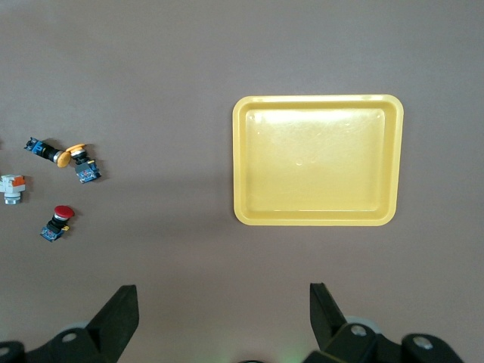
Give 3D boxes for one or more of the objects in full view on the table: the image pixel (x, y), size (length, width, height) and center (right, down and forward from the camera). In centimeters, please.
yellow plastic tray: [333, 159]; [32.8, 25.9, 2.4]; [14.9, -4.0, 59.9] cm
small toy figure: [86, 169]; [7.9, 4.1, 3.1]; [-33.3, -4.0, 62.5] cm

